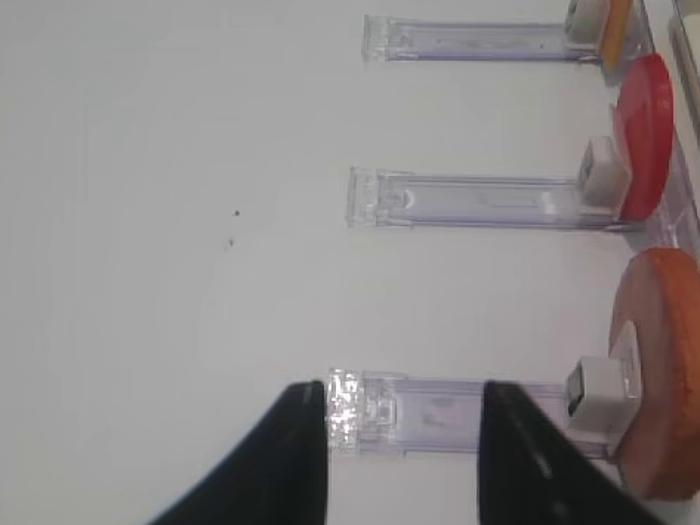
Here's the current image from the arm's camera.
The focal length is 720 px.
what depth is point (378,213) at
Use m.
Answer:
Around 0.414 m
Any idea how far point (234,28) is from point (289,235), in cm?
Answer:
Around 19.5 cm
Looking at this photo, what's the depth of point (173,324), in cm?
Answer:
Around 38.7 cm
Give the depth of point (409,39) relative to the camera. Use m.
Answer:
Around 0.502 m
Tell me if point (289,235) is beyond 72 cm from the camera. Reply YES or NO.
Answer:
NO
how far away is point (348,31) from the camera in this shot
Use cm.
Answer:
Around 51.2 cm
